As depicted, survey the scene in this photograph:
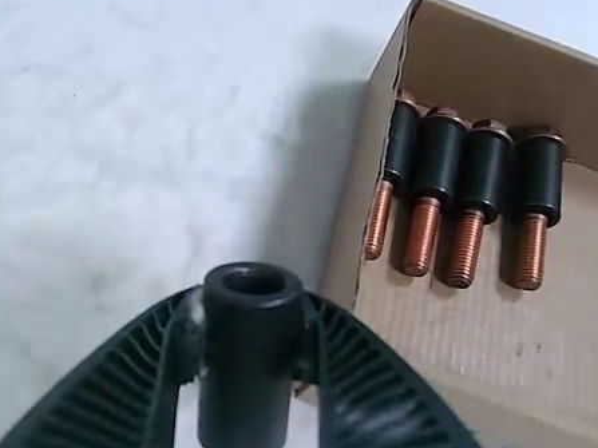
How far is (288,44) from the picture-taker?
0.27m

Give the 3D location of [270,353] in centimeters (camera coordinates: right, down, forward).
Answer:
(-0.6, 2.7, 12.5)

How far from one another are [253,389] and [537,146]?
18.3 cm

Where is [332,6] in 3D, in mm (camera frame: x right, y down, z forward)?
(16, -104, 289)

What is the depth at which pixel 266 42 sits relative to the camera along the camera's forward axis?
266mm

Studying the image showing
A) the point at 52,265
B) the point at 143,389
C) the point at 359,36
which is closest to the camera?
the point at 143,389

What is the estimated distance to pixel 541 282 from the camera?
0.24 metres

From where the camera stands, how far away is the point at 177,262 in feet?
0.68

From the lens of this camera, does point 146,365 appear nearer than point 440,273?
Yes

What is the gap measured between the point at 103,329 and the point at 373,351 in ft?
0.38

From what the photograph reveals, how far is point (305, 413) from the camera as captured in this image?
0.20 metres

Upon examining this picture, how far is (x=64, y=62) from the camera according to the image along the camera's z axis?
232 millimetres

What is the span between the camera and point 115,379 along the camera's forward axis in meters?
0.10

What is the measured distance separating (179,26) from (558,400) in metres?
0.21

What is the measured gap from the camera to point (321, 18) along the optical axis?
0.929 ft

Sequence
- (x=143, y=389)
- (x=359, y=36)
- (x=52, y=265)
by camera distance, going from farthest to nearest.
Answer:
(x=359, y=36), (x=52, y=265), (x=143, y=389)

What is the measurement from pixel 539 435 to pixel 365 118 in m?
0.14

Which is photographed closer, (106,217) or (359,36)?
(106,217)

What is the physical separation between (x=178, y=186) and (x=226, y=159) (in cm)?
2.3

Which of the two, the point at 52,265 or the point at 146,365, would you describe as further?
the point at 52,265

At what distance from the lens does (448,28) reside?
0.23 metres

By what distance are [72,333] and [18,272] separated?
1.07 inches

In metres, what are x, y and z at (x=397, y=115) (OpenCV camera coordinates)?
(0.041, -0.045, 0.253)
